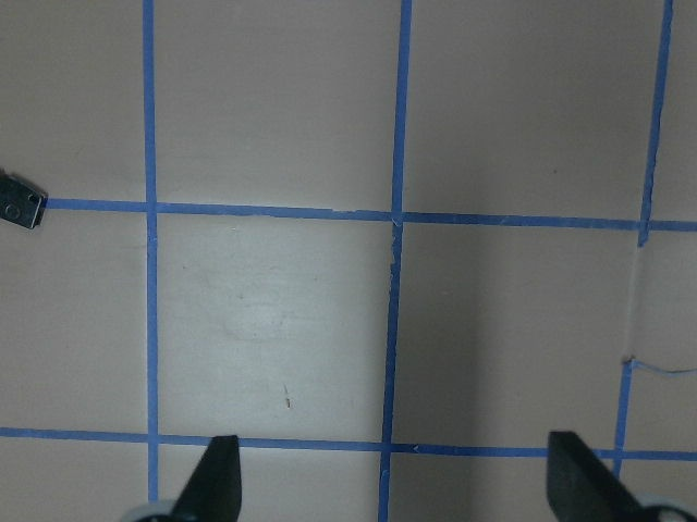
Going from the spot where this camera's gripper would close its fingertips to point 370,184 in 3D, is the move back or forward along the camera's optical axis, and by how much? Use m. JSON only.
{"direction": "forward", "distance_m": 0.328}

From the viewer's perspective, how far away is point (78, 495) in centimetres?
53.0

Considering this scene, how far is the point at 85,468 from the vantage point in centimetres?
52.6

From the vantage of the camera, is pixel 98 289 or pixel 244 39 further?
pixel 98 289

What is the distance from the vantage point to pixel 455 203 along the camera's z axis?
491 mm

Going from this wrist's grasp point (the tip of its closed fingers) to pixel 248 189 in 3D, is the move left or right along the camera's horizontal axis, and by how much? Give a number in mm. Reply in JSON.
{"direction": "left", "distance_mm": 112}

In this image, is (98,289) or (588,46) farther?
(98,289)

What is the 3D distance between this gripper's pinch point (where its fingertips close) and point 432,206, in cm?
35.6

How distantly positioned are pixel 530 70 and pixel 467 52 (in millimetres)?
62

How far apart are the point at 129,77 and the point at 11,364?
313 millimetres

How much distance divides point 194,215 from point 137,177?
0.213ft

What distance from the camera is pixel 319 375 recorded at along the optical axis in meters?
0.513

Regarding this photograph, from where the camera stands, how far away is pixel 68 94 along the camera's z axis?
47.8 centimetres

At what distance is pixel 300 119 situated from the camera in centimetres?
48.1

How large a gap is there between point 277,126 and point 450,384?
0.308 meters

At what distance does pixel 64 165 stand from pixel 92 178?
0.094 ft

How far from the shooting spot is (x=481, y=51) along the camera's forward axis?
473 mm

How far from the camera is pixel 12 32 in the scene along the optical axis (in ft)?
1.546

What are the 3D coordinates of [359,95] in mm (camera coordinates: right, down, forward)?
(8, -159, 478)

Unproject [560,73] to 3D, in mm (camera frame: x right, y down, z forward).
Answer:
(197, -179, 475)

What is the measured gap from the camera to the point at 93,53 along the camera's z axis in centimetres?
47.4

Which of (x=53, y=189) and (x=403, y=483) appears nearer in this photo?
(x=53, y=189)

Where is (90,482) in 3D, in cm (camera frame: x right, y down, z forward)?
(-27.3, 23.1, 52.8)

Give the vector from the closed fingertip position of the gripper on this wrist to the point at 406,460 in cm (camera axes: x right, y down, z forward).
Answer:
(4.5, 14.8, 36.4)

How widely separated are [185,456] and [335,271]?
0.250 metres
